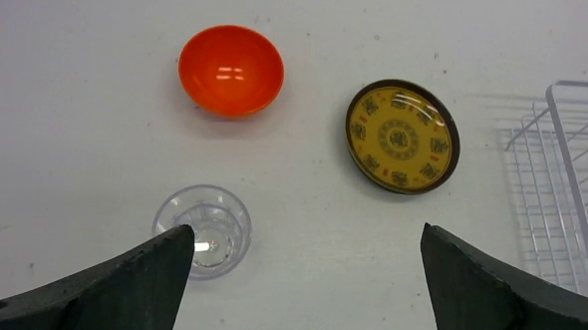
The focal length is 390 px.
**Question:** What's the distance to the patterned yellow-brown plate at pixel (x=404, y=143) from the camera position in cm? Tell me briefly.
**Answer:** 48.5 centimetres or so.

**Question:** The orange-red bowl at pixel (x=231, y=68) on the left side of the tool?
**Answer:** Yes.

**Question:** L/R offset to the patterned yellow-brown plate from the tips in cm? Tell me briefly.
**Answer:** 10.9 centimetres to the right, more or less.

